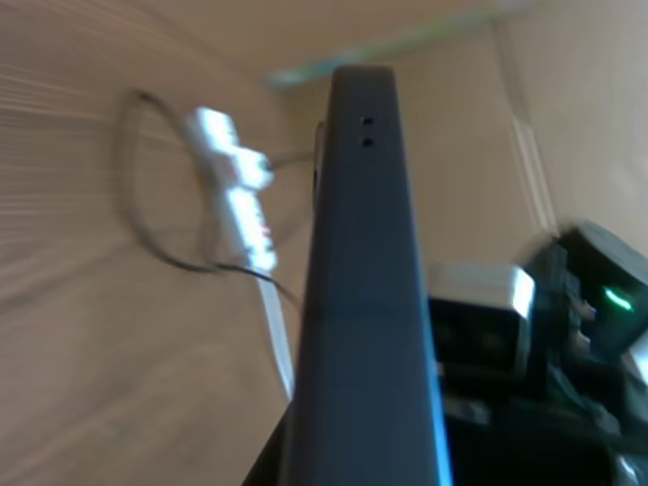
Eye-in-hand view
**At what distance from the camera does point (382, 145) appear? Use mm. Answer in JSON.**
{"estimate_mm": 95}

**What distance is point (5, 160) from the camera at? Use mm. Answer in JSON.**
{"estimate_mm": 334}

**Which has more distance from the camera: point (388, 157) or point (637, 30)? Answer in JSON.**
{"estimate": "point (637, 30)"}

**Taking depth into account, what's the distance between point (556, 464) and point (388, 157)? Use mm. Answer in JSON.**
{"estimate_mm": 183}

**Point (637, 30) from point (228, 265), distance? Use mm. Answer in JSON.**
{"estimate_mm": 859}

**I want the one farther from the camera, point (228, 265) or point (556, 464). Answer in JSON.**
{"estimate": "point (228, 265)"}

